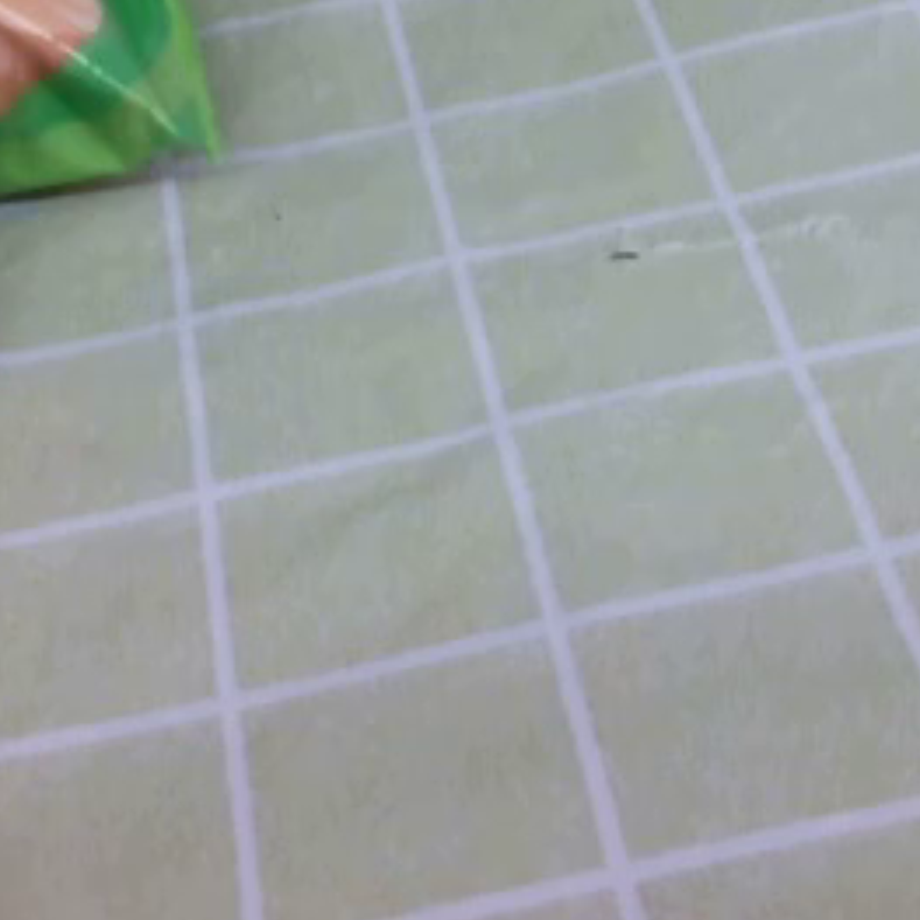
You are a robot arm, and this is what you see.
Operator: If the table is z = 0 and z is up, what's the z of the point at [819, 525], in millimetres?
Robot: Its height is 0 millimeters.
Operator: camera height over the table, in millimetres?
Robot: It's 260 millimeters up.
